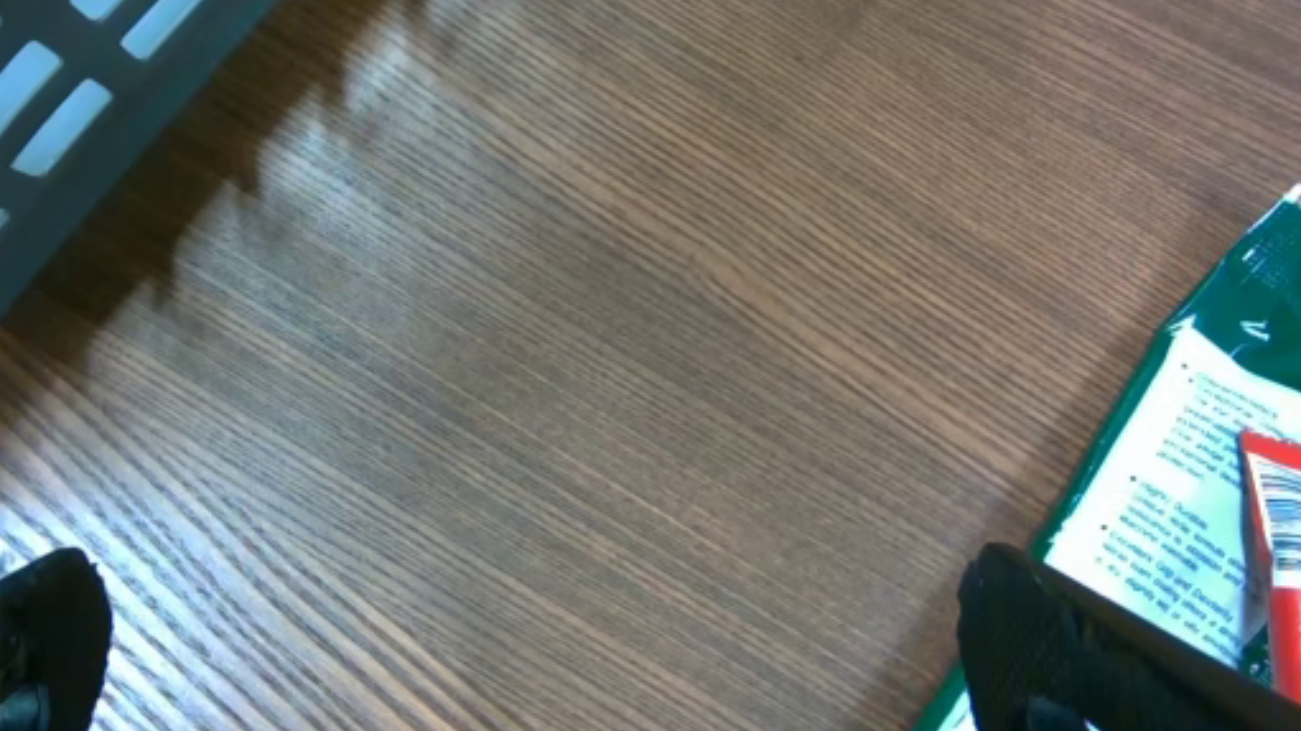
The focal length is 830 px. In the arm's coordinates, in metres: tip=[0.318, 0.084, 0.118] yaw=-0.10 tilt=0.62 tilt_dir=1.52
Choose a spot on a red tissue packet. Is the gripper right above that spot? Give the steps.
Red tissue packet: pixel (1297, 490)
Spot straight below the gripper: (552, 502)
Offset right in the picture ≈ 0.180 m
Offset up in the picture ≈ 0.006 m
Picture right, in the arm's axes = (cos(yaw), sin(yaw)) = (cos(-0.10), sin(-0.10)) = (0.995, -0.100)
Picture up, in the arm's axes = (-sin(yaw), cos(yaw)) = (0.100, 0.995)
Move = offset right · picture right + offset up · picture up = 0.180 · (0.995, -0.100) + 0.006 · (0.100, 0.995) = (0.180, -0.012) m
Goal = tip + move = (0.318, 0.084) + (0.180, -0.012) = (0.498, 0.072) m
Distance to move = √(0.180² + (-0.012)²) = 0.180 m
Lined up (within 0.02 m)? 0.180 ≥ 0.02, so no
